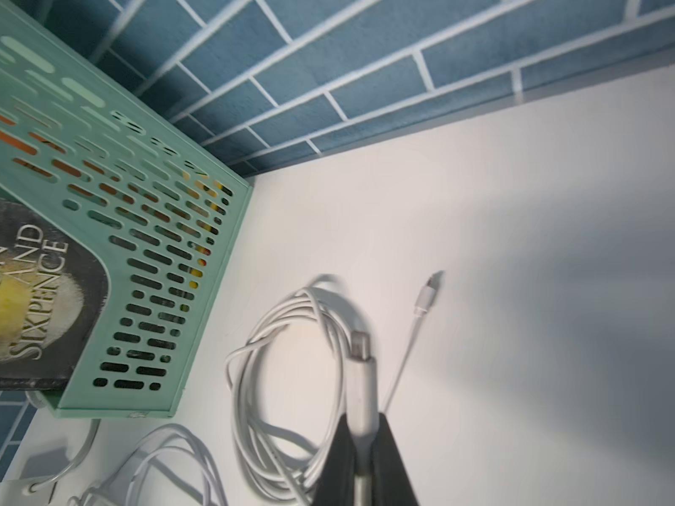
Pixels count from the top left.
Can you see whether point x=186, y=106 or point x=141, y=478 is farther from the camera?
Options: point x=186, y=106 | point x=141, y=478
point x=186, y=106
How far does the camera sit from point x=314, y=176?
Options: 98 millimetres | 317 millimetres | 176 millimetres | 571 millimetres
317 millimetres
Measure the straight-line distance from point x=186, y=106 to point x=583, y=207.
Options: 395 millimetres | 585 millimetres
395 millimetres
State how much farther from the camera point x=304, y=238 is than point x=583, y=207.
Options: 487 millimetres | 130 millimetres | 67 millimetres | 251 millimetres
130 millimetres
How far does point x=141, y=478 sit from point x=304, y=238?
Options: 271 millimetres | 794 millimetres | 464 millimetres | 158 millimetres
271 millimetres
